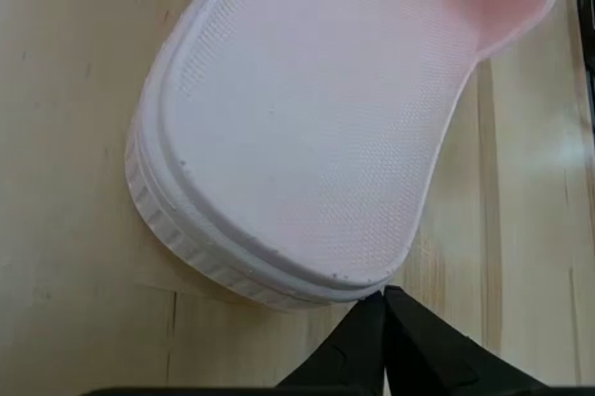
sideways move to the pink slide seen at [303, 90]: 20 mm left
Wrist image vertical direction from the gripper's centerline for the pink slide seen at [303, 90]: Up
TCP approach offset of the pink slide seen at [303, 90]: 16 mm
